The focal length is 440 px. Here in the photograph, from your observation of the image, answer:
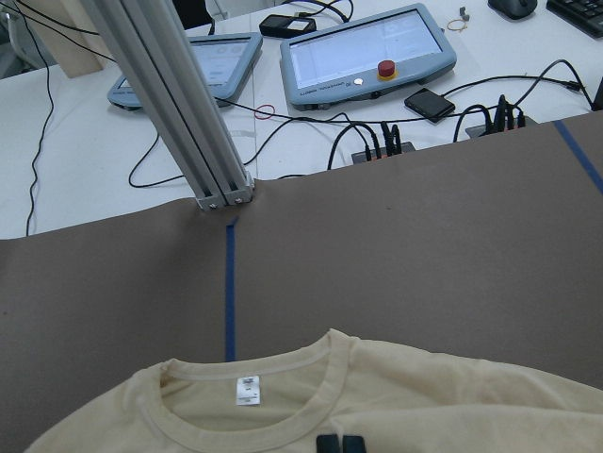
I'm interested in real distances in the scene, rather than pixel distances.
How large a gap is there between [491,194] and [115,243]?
0.444 meters

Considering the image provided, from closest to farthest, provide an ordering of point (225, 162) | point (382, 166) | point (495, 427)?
point (495, 427) < point (225, 162) < point (382, 166)

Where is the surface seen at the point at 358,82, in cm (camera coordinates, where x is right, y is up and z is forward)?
(9.7, 24.7, 75.5)

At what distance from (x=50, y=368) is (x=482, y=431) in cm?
41.6

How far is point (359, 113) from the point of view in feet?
2.467

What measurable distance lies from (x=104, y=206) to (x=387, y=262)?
528 mm

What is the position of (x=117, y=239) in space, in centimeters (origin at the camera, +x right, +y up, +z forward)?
(-23.1, -1.8, 54.4)

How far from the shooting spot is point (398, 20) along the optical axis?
2.774 ft

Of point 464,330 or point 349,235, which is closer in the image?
point 464,330

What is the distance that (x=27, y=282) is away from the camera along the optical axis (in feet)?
1.741

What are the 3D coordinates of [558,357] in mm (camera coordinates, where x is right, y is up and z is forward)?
(210, -108, 357)

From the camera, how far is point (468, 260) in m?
0.427

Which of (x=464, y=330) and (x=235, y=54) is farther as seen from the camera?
(x=235, y=54)

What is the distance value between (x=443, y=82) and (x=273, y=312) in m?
0.539

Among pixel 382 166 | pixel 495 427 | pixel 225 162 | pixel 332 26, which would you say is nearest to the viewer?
pixel 495 427

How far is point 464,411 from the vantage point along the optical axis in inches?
13.01

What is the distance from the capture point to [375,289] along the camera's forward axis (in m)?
0.429

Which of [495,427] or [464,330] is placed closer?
[495,427]

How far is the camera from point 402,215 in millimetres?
476

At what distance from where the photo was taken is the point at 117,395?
1.357 ft

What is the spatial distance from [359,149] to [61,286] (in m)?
0.461

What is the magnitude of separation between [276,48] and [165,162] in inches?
14.34

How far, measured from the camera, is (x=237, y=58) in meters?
0.894
